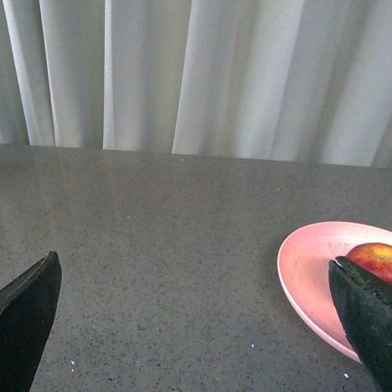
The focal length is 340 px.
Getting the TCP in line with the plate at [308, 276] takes 177 millimetres to the right and 228 millimetres down.
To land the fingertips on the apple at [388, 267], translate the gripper 226 millimetres to the right, 166 millimetres down and 181 millimetres forward.
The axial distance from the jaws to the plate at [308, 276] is 235 millimetres.
